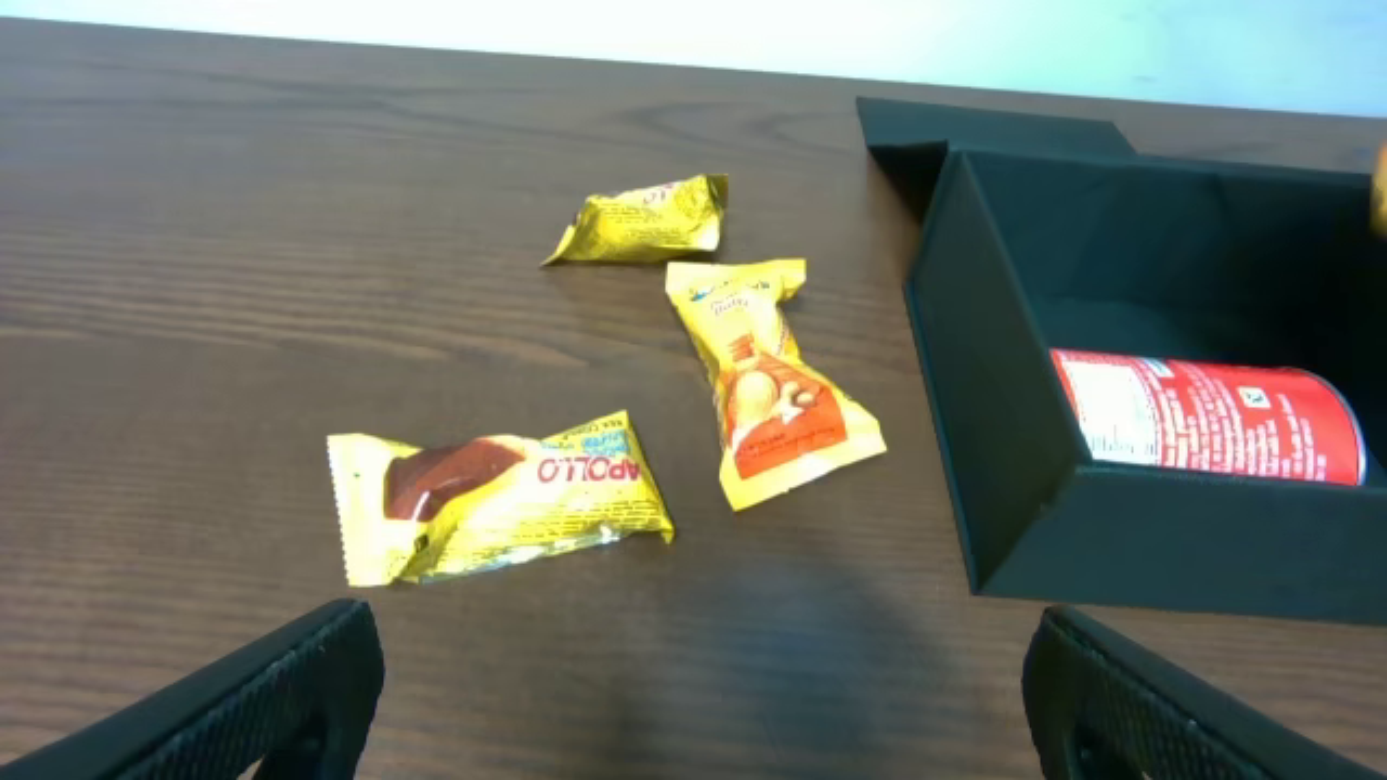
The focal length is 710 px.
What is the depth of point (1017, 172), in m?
0.32
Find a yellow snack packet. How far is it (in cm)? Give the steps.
Position in the image: (657, 224)
Opposite edges: (562, 239), (724, 210)
Apparent size = sqrt((724 - 562)^2 + (239 - 210)^2) = 165 px
Actual size ≈ 8.6 cm
Distance from the camera = focal length * actual size / apparent size = 710 * 8.6 / 165 = 37.0 cm
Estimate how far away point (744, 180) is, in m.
0.44
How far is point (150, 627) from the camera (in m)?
0.22
